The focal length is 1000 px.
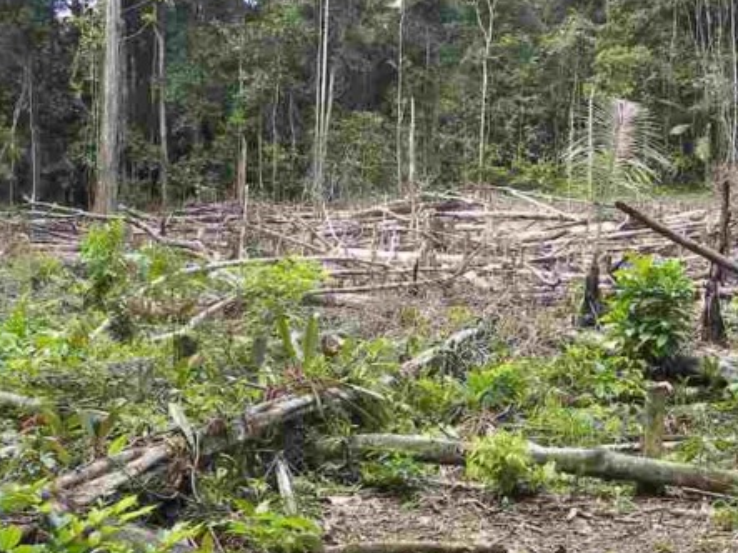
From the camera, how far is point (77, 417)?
4218 mm

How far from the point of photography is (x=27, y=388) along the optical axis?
494 cm

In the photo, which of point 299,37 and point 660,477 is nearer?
point 660,477

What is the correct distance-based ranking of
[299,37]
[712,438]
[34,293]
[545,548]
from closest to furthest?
1. [545,548]
2. [712,438]
3. [34,293]
4. [299,37]

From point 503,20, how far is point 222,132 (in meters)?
8.10

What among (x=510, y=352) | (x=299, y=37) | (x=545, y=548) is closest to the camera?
(x=545, y=548)

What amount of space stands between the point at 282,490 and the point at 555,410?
2102 millimetres

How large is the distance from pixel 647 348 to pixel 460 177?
19173mm

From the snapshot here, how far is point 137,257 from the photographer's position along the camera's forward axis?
26.6 feet

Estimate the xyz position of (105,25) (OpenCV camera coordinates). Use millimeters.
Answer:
(-4299, -4132, 17568)

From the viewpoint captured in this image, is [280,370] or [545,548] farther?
[280,370]

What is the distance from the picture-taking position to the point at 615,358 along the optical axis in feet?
22.8

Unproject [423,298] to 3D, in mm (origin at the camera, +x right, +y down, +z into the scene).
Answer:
(541, 222, 9645)

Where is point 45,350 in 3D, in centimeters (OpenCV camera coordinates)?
(-168, 40, 550)

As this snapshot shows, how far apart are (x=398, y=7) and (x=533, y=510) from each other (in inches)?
925

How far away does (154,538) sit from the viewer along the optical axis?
11.0ft

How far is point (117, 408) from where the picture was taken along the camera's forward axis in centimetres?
454

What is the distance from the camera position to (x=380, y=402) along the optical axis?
5.66m

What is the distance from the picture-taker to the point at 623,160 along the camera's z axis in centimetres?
1044

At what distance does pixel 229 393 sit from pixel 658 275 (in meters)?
3.63

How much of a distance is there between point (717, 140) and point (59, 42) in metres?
18.1

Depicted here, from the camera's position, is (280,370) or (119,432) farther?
(280,370)

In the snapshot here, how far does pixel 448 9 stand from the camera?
27350 millimetres
